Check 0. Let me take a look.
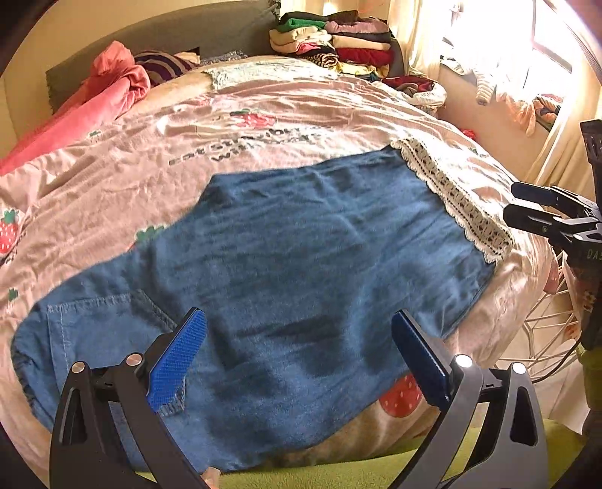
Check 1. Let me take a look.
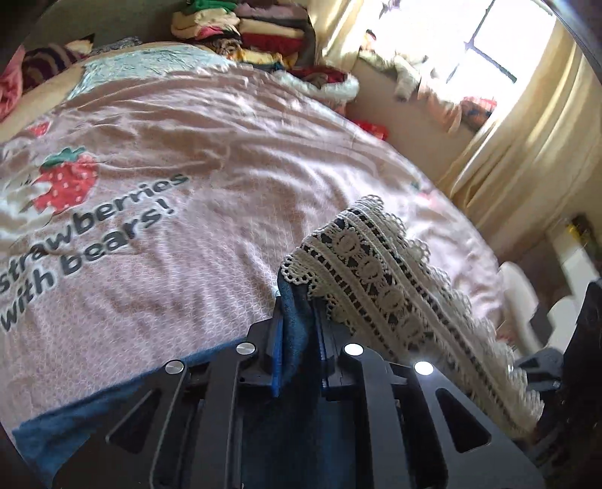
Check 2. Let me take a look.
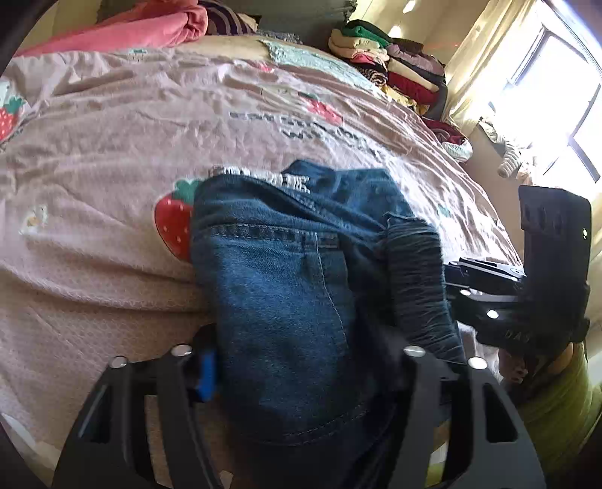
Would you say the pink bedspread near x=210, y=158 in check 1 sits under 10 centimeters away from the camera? No.
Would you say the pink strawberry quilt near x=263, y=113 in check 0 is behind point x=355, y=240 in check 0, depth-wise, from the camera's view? Yes.
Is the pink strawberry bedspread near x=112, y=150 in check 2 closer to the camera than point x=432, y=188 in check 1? Yes.
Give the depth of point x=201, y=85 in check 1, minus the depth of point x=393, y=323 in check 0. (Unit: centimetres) 21.8
